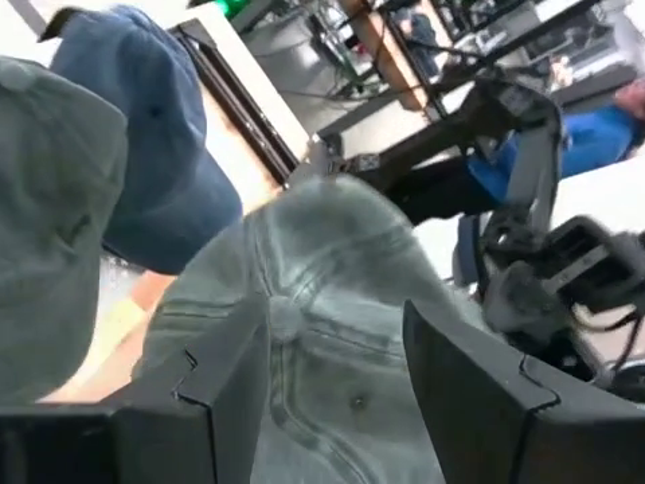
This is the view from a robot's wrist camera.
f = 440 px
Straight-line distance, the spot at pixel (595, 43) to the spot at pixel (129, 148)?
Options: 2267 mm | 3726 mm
3726 mm
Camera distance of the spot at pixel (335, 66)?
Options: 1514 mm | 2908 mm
2908 mm
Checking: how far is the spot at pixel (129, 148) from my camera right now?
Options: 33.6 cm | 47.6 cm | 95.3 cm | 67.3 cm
33.6 cm
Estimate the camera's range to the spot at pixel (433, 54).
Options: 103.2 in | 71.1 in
71.1 in
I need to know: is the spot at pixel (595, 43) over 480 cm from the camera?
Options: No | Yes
No
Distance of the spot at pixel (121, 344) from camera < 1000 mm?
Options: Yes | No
Yes
